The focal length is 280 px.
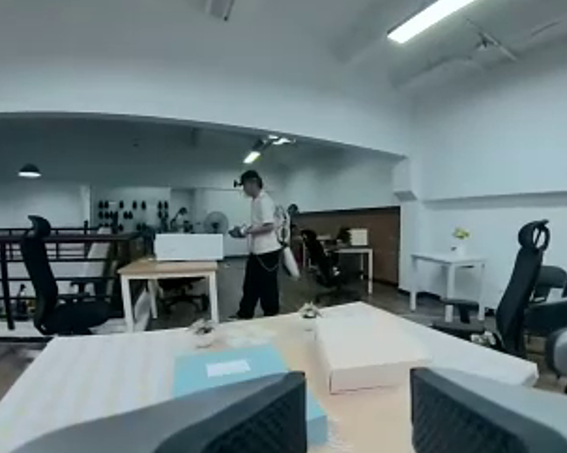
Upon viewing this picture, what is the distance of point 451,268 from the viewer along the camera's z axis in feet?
7.835

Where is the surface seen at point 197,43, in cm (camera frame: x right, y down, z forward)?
(-95.2, -185.1, 267.1)

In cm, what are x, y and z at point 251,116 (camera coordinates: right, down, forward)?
(-35.6, -113.5, 289.9)

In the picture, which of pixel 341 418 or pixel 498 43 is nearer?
pixel 341 418

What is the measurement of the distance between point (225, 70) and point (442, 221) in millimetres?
3144

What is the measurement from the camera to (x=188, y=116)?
2.694 m

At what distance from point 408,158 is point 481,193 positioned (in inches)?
47.04

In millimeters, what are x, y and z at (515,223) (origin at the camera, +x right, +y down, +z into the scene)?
(2395, -37, 2321)

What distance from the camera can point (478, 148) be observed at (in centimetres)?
264.8

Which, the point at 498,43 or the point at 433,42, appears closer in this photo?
the point at 498,43

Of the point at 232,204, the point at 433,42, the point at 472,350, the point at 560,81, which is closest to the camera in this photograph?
the point at 472,350

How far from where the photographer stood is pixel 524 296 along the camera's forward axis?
914 millimetres

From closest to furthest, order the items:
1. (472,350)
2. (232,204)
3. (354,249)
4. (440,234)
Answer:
(472,350)
(440,234)
(354,249)
(232,204)

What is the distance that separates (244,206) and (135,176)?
2362 mm

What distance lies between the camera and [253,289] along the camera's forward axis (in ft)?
9.615

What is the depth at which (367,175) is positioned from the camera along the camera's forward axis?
186.06 inches

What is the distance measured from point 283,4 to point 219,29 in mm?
713

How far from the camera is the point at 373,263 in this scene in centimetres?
463.4

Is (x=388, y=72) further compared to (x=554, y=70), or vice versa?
(x=388, y=72)

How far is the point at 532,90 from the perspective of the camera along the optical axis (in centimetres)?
197.6

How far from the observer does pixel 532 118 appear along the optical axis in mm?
2012

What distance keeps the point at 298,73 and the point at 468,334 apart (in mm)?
3097

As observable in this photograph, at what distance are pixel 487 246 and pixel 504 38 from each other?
226.0 centimetres
